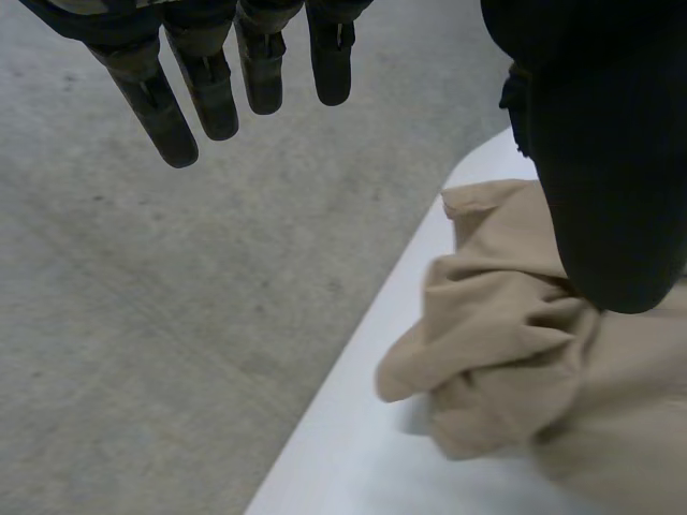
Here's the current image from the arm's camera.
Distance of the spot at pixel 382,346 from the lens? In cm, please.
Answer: About 58.2cm.
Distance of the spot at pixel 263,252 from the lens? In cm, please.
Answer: About 67.6cm.
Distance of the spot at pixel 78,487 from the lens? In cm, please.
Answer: About 49.5cm.
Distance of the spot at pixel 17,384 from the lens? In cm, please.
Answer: About 49.2cm.
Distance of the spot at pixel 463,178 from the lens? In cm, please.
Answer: About 82.7cm.
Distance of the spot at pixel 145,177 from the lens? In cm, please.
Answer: About 61.8cm.
